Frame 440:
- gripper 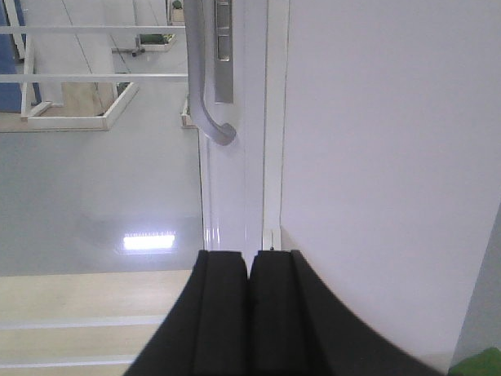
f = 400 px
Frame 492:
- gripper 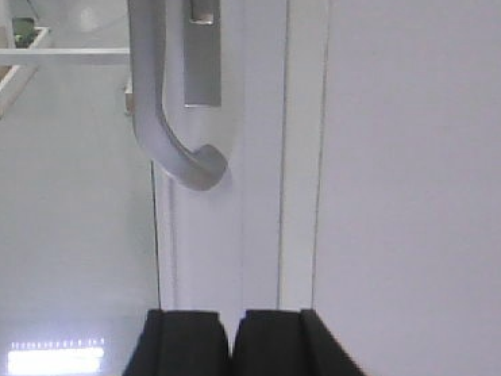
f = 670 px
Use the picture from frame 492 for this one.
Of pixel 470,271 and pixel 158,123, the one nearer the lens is pixel 158,123.
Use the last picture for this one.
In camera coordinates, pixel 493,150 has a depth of 0.57 m.
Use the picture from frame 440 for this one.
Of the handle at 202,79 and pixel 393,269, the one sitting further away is pixel 393,269.
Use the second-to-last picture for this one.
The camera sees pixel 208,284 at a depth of 0.09 m.
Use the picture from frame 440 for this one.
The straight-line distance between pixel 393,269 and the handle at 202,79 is 0.53 m.
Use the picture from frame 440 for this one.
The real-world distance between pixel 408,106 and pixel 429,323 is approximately 0.50 m.
